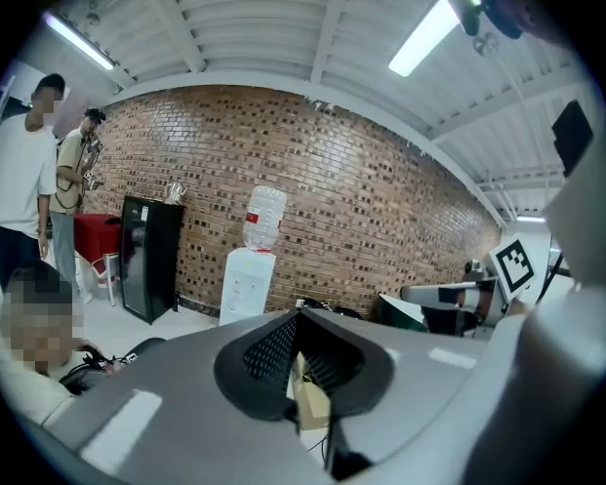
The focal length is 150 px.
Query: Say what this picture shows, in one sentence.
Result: A fisheye view from a robot gripper looking across a grey surface into a room with a brick wall, a water cooler and some people on the left.
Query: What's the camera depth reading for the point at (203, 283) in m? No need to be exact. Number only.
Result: 1.3
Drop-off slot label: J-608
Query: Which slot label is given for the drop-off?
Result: J-608
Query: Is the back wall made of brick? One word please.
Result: Yes
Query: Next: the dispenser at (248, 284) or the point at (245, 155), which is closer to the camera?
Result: dispenser at (248, 284)
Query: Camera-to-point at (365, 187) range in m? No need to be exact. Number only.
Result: 1.3
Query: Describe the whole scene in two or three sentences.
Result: A fisheye wrist view shows a gripper with dark ribbed fingers over a grey surface, with a small tan object between or just beyond the fingers. Behind it is a brick wall with a water cooler and a black cabinet or mini fridge in front of it. A few people are on the left, and a black-and-white square marker is on the right.
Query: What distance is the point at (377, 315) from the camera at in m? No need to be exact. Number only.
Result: 1.5
